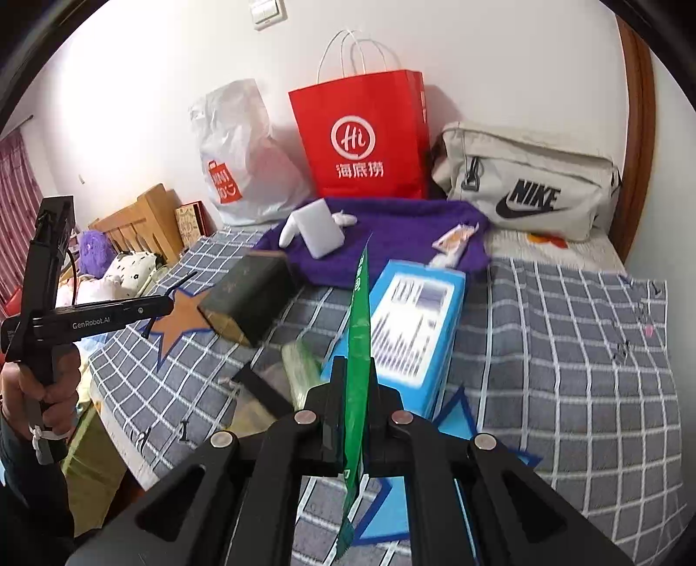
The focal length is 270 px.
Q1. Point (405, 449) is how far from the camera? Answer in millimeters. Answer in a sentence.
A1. The depth of point (405, 449) is 65mm.

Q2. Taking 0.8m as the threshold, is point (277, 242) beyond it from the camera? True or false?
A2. False

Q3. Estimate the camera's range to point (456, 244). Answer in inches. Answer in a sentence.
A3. Point (456, 244) sits 13.6in from the camera.

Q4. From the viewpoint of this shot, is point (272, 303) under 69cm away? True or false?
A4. True

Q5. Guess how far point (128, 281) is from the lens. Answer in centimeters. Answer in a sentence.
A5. Point (128, 281) sits 95.5cm from the camera.

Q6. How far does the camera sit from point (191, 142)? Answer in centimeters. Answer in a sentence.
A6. Looking through the camera, point (191, 142) is about 64.8cm away.

